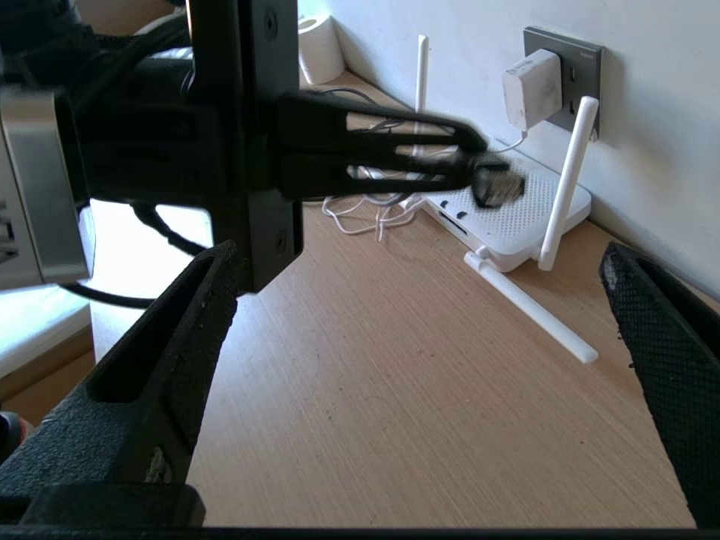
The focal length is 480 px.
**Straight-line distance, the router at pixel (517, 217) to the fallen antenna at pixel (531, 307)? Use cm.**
Approximately 10.7 cm.

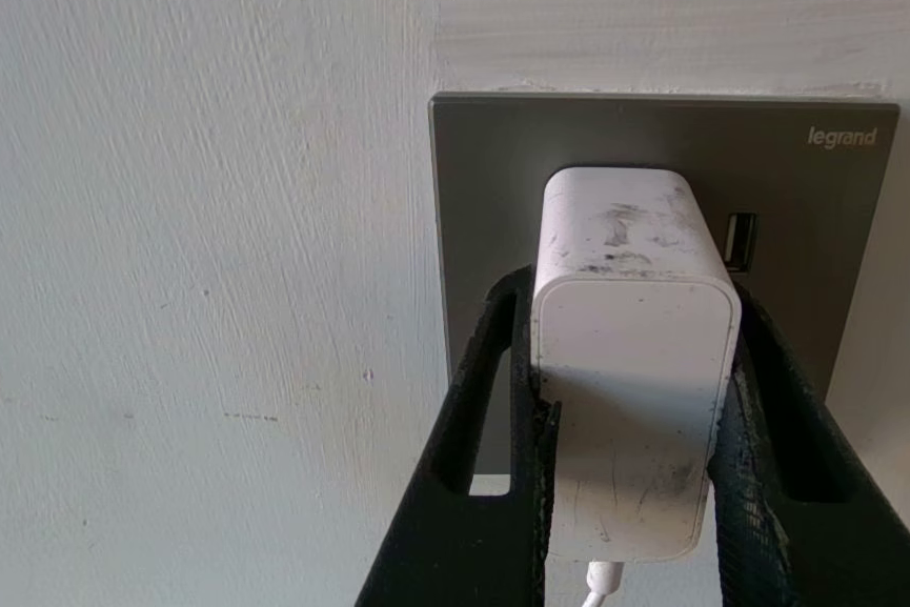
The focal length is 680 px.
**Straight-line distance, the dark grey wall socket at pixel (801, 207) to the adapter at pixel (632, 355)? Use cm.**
Approximately 5.6 cm.

